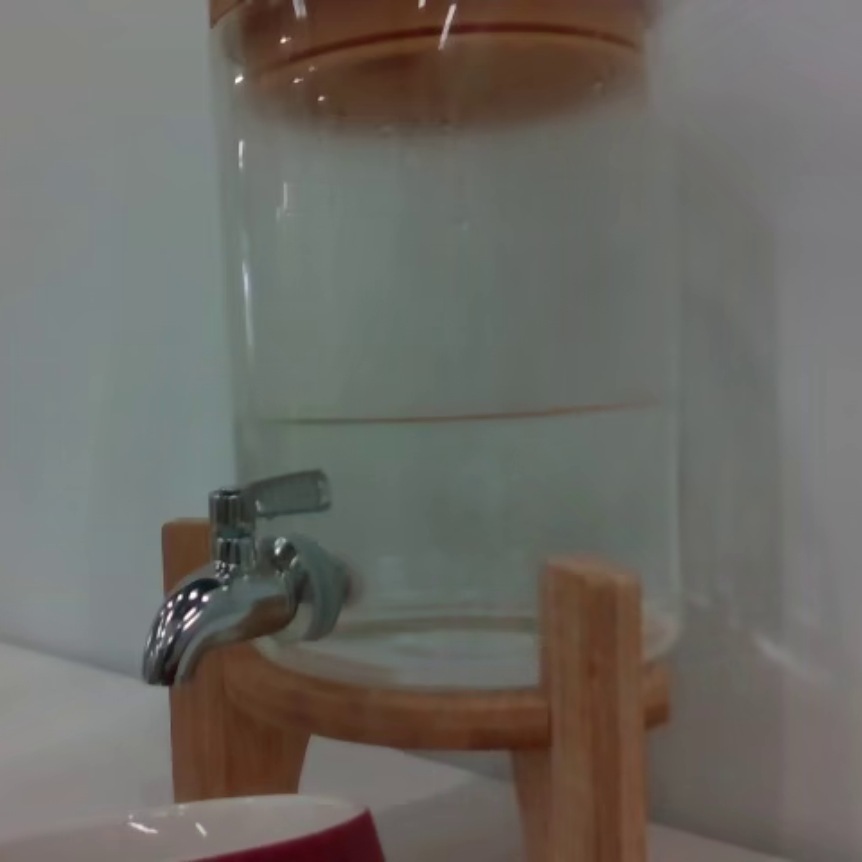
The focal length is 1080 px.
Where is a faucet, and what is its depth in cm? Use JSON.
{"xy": [232, 606], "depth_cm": 31.5}
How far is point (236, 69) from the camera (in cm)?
33.5
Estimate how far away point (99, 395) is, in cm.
71.0
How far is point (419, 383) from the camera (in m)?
0.320
